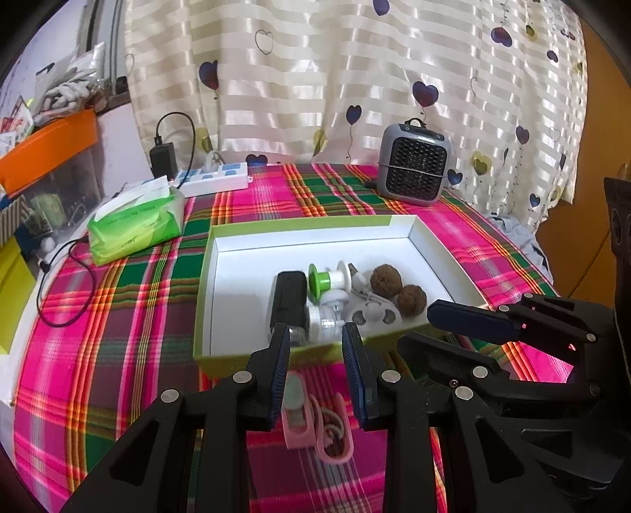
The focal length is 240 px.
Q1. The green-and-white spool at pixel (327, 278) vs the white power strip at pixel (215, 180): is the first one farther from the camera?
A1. no

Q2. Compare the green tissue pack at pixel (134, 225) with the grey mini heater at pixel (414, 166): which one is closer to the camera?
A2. green tissue pack

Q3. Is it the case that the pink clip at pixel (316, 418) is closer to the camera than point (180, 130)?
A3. yes

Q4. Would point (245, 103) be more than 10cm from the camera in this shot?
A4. yes

